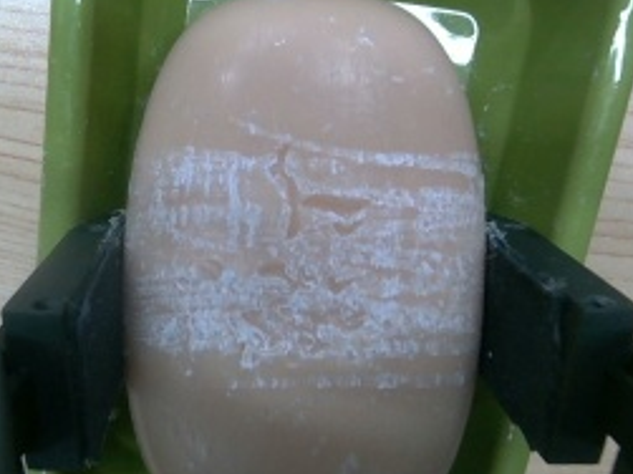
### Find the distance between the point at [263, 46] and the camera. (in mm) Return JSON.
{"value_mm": 70}

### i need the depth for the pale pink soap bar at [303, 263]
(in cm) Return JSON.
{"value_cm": 7.0}

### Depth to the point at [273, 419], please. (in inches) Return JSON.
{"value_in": 2.9}

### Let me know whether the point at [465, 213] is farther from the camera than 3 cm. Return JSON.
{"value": true}

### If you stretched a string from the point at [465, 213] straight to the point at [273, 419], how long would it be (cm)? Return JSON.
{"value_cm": 3.8}

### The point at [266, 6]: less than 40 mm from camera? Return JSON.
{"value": false}

